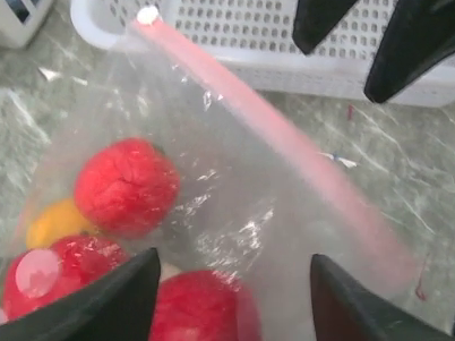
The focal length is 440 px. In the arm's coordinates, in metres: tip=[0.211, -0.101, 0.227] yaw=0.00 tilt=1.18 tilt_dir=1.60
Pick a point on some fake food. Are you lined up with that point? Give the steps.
Fake food: at (126, 186)
Where the gripper would land if it went straight down: (260, 312)
Gap right in the image ≈ -0.083 m
Gap up in the image ≈ 0.071 m
Image right, in the arm's axes = (cos(yaw), sin(yaw)) = (cos(0.00), sin(0.00)) = (1.000, 0.000)
Image up, in the arm's axes = (-sin(yaw), cos(yaw)) = (0.000, 1.000)
Move = gap right × image right + gap up × image up = -0.083 × (1.000, 0.000) + 0.071 × (0.000, 1.000) = (-0.083, 0.071) m
Goal = tip + move = (0.211, -0.101) + (-0.083, 0.071) = (0.128, -0.030) m
Distance to move = √((-0.083)² + 0.071²) = 0.109 m
Lined up (within 0.02 m)? 0.109 ≥ 0.02, so no
